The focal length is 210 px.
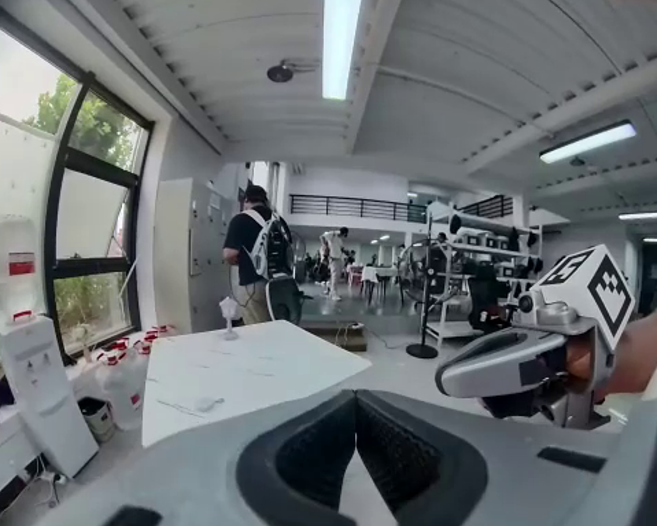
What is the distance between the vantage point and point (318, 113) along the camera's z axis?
7.688 feet

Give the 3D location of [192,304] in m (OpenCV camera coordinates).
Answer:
(-1.312, 0.363, 1.812)

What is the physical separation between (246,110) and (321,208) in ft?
11.50

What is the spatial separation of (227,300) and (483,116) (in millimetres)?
3046

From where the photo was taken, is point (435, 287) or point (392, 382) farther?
point (435, 287)

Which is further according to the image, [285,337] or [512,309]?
[512,309]

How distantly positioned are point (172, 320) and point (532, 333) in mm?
2419

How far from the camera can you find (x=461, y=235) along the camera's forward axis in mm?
2680

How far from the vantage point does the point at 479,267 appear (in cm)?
251.0

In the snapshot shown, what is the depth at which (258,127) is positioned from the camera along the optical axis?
264.3 cm

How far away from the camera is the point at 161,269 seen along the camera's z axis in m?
1.75

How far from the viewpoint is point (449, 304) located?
2.61 metres

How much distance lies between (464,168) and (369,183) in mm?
2828

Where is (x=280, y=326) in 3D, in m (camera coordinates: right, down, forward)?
(-0.270, 0.343, 1.104)

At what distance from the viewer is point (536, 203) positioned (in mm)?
3119

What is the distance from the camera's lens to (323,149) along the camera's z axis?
2.97m

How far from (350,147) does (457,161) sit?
1821 mm

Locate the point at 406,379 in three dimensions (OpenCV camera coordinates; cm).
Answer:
(76.9, 116.1, 177.4)

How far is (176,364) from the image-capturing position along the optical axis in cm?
60.2

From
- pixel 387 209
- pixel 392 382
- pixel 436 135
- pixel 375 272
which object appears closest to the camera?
pixel 392 382

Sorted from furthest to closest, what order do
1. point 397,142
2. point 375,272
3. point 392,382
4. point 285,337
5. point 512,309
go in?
point 375,272 > point 397,142 > point 512,309 > point 392,382 > point 285,337

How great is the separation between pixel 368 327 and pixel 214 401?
3.08 m
